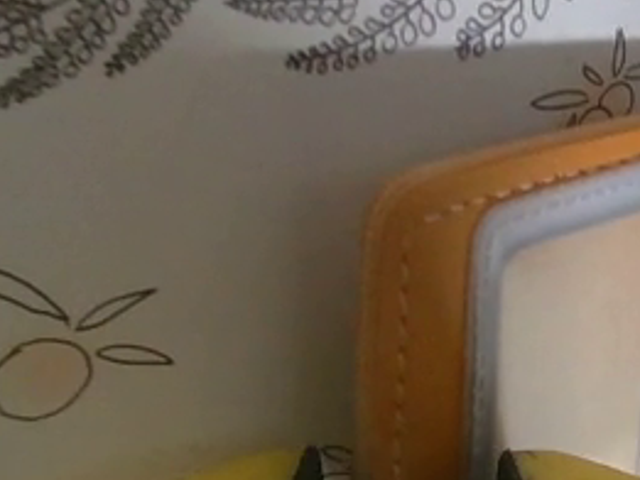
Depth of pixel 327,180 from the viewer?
9.3 cm

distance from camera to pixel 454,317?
8.8 cm

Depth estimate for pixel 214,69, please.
8.4 cm

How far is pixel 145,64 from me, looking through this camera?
8.1 cm

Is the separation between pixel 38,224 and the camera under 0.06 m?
no

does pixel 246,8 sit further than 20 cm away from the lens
no

